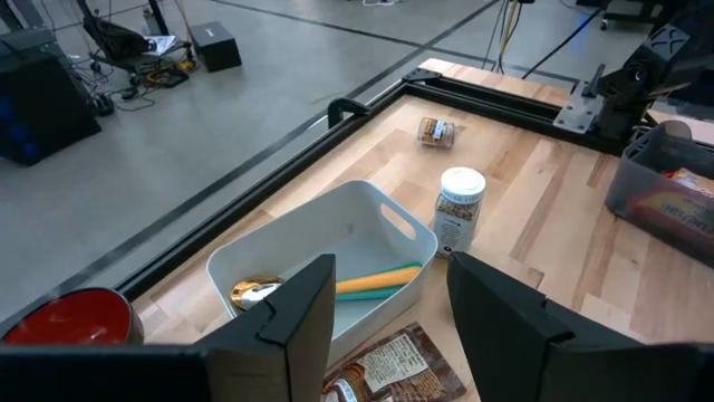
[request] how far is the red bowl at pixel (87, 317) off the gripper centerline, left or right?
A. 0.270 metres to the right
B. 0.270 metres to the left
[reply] B
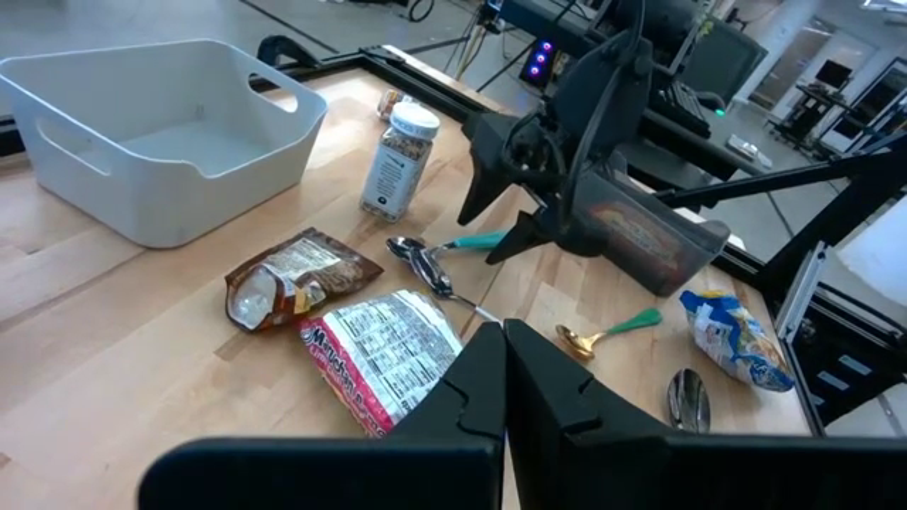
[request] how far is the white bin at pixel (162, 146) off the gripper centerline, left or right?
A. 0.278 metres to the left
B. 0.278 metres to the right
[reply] A
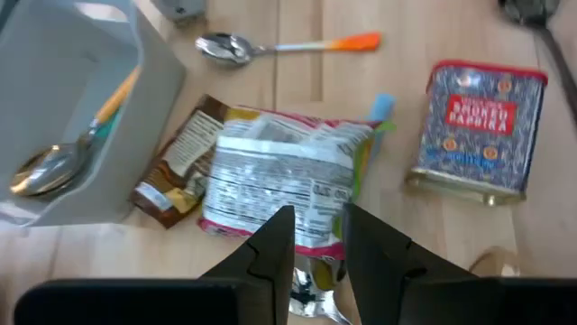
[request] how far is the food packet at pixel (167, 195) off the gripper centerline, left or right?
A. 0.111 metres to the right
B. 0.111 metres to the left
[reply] B
